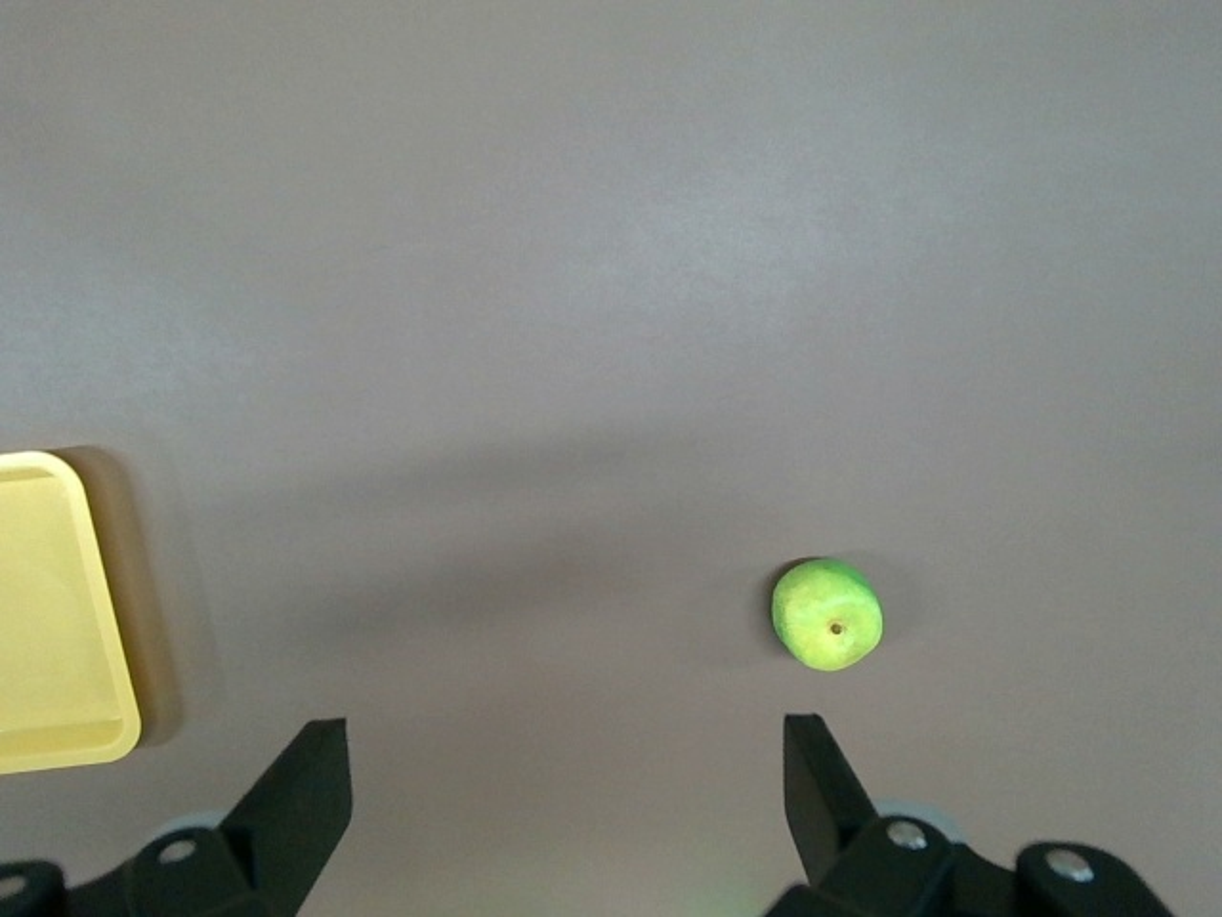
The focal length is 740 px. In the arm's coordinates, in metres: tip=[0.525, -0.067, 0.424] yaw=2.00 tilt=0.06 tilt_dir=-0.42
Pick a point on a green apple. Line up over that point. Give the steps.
Green apple: at (825, 606)
Spot straight below the gripper: (621, 452)
Gap right in the picture: about 0.150 m
Gap up in the picture: about -0.106 m
Picture right, in the arm's axes = (cos(yaw), sin(yaw)) = (cos(2.00), sin(2.00)) = (-0.416, 0.909)
Picture up, in the arm's axes = (-sin(yaw), cos(yaw)) = (-0.909, -0.416)
Move = gap right * picture right + gap up * picture up = 0.150 * (-0.416, 0.909) + (-0.106) * (-0.909, -0.416) = (0.034, 0.180) m
Goal = tip + move = (0.525, -0.067) + (0.034, 0.180) = (0.559, 0.113) m
Distance to move = sqrt(0.034^2 + 0.180^2) = 0.183 m
Already lined up (within 0.02 m)? 0.183 >= 0.02, so no
